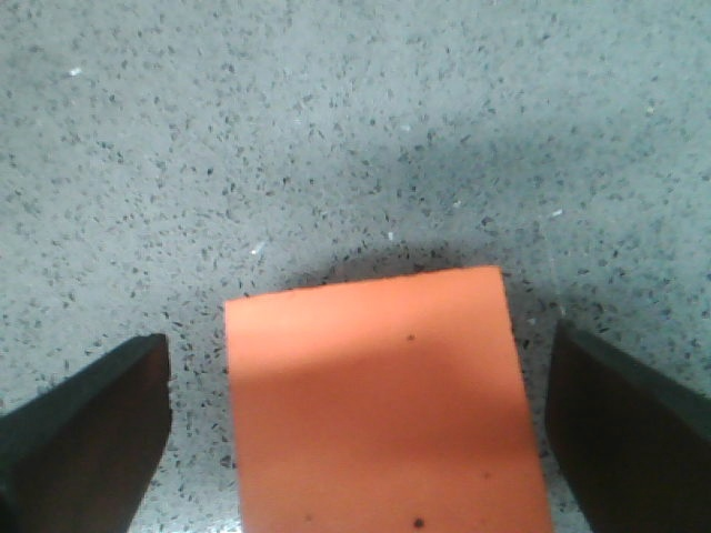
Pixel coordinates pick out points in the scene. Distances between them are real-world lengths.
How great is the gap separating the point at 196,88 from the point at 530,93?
4.65 inches

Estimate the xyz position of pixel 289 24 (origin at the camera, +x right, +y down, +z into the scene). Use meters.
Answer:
(-0.025, -0.079, 0.200)

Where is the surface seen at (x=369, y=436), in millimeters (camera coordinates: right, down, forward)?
(3, 38, 106)

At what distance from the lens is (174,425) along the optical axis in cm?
16.7

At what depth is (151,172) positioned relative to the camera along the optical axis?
0.187m

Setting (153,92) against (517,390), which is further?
(153,92)

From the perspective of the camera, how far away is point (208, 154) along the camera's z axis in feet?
0.618

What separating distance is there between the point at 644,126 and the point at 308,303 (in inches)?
5.56

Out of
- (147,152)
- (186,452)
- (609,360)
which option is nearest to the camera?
(609,360)

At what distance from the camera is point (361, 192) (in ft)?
0.604

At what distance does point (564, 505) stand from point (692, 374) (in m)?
0.056

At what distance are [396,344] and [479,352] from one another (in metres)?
0.017

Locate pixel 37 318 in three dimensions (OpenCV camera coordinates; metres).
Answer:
(-0.102, 0.024, 0.176)

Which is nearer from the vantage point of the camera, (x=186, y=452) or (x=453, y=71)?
(x=186, y=452)

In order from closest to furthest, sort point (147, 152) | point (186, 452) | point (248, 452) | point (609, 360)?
point (609, 360)
point (248, 452)
point (186, 452)
point (147, 152)

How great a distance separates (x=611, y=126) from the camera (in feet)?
0.616

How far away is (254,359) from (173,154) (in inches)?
4.07

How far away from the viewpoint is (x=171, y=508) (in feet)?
0.530

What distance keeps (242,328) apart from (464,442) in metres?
0.050

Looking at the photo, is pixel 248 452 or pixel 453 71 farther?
pixel 453 71

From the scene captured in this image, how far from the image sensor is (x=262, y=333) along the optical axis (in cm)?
11.3

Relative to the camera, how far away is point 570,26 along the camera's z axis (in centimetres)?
19.8

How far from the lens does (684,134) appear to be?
0.611 ft
